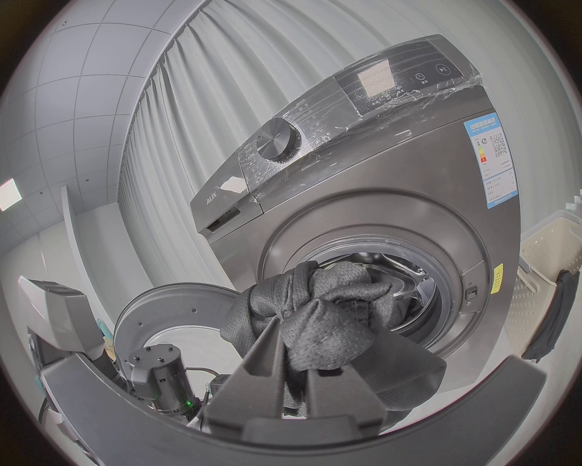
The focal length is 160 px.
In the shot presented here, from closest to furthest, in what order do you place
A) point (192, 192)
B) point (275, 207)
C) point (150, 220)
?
point (275, 207), point (192, 192), point (150, 220)

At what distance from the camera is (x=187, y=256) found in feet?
4.666

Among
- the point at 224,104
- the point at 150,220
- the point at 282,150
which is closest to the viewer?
the point at 282,150

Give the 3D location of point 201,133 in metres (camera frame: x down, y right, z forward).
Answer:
(-0.670, -0.607, 0.869)

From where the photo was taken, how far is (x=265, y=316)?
0.279 ft

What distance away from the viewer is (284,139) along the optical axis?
0.602 feet

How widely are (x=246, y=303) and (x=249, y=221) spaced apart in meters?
0.208

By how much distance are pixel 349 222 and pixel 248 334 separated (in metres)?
0.187

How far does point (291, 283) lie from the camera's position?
7.8 centimetres

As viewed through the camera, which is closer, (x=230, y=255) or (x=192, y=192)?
(x=230, y=255)

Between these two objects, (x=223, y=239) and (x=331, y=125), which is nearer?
(x=331, y=125)

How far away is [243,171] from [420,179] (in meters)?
0.253

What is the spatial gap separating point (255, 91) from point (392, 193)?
88.8cm

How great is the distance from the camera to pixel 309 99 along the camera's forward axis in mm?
168

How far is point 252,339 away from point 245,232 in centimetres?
23.6

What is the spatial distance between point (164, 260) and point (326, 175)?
8.059 feet

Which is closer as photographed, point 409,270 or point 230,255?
point 230,255

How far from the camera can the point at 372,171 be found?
16.9cm

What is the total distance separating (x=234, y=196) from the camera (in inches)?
10.39

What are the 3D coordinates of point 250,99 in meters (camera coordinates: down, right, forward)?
(-0.756, -0.231, 0.708)

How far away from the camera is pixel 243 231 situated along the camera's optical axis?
0.975 feet

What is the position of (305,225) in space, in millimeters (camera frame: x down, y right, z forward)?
(-12, 22, 246)

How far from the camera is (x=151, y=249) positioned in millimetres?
1952
